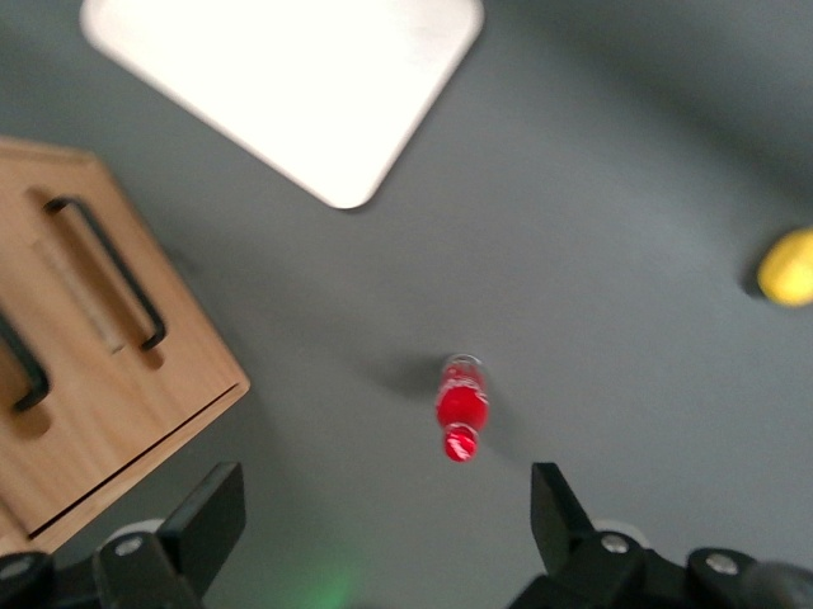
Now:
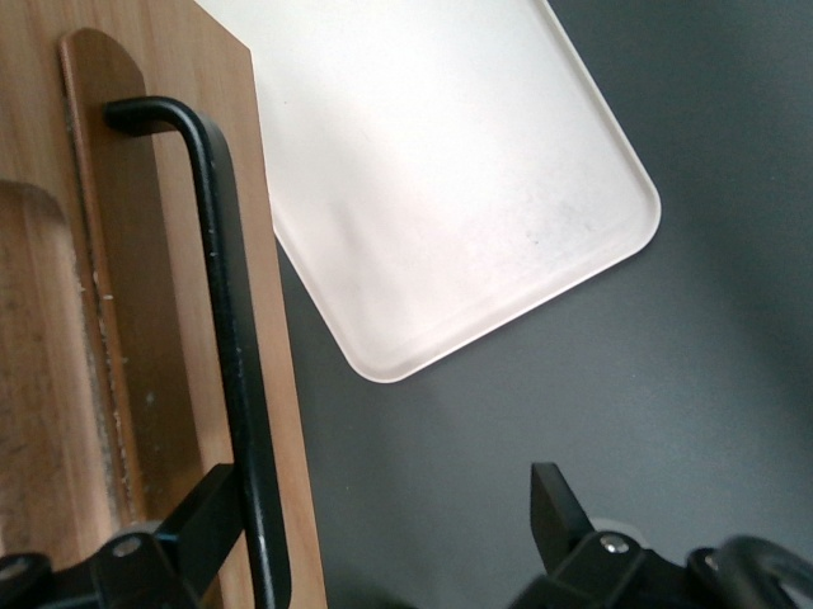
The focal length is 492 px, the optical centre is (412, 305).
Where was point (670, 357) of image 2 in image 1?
[532, 100]
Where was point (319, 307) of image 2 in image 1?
[294, 182]
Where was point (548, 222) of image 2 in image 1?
[415, 49]
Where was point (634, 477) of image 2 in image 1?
[548, 192]
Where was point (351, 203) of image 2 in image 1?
[283, 100]
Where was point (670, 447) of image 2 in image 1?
[560, 160]
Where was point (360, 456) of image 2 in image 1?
[367, 271]
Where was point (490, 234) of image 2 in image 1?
[383, 75]
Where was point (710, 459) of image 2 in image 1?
[589, 156]
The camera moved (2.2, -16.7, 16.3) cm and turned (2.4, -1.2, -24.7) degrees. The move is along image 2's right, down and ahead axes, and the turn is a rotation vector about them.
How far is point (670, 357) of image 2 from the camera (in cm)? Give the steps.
In image 1: (532, 100)
Lens distortion: small
With the camera's turn undone = (532, 100) rotated by (-2.4, 1.2, 24.7) degrees = (611, 192)
Shift in y = 192 - 357 = -165 px
Pixels from centre = 192 - 305 = -113 px
Depth = (focal length · move down - pixels from centre · move ahead) / shift = (492 · (-16.7) - (-113) · 16.3) / (-165) = (-8216.4 - (-1841.9)) / (-165) = -6374.5 / (-165) = 38.6 cm
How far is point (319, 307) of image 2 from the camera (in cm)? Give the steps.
In image 1: (294, 182)
Lens distortion: small
With the camera's turn undone = (294, 182) rotated by (-2.4, 1.2, 24.7) degrees = (363, 168)
Shift in y = 168 - 307 = -139 px
Pixels from centre = 168 - 305 = -137 px
Depth = (focal length · move down - pixels from centre · move ahead) / shift = (492 · (-16.7) - (-137) · 16.3) / (-139) = (-8216.4 - (-2233.1)) / (-139) = -5983.3 / (-139) = 43.0 cm
